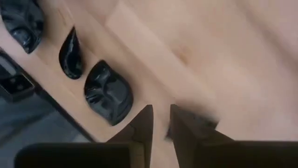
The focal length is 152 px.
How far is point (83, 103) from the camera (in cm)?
29.1
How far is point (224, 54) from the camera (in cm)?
18.7
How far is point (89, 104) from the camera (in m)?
0.254
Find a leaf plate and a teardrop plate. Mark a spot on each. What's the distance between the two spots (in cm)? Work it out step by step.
Leaf plate: at (108, 92), depth ≈ 22.9 cm
Teardrop plate: at (71, 54), depth ≈ 23.8 cm
Gap across the image ≈ 8.6 cm
Depth gap = 23.8 - 22.9 = 0.9 cm
Straight-line distance = √(gap across the image² + depth gap²) = √(8.6² + 0.9²) = 8.6 cm
